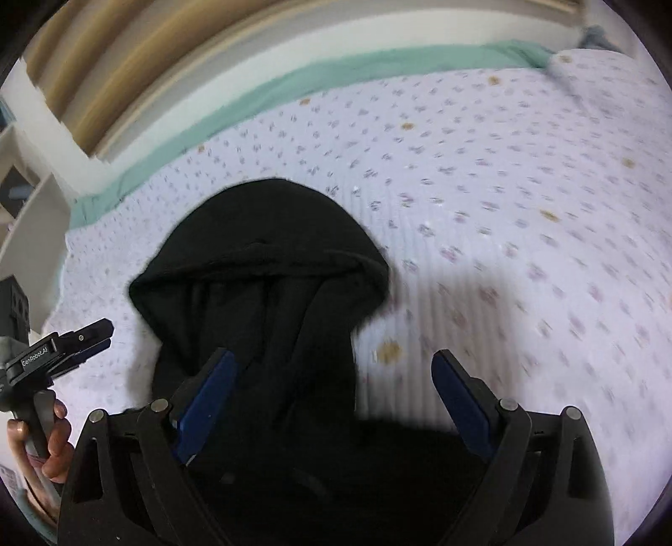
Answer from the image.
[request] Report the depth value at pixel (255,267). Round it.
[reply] I'd say 0.20 m.
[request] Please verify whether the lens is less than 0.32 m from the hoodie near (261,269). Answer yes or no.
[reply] yes
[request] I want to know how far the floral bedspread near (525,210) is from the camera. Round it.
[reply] Depth: 0.20 m.
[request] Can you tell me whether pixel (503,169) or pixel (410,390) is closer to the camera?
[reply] pixel (410,390)
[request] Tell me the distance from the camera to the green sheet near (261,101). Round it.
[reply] That's 0.44 m.
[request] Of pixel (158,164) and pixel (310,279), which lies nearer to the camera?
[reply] Pixel (310,279), by the look of it.
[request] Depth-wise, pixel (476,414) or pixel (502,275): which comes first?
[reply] Looks like pixel (476,414).
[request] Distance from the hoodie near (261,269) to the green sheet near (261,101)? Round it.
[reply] That's roughly 0.45 m.
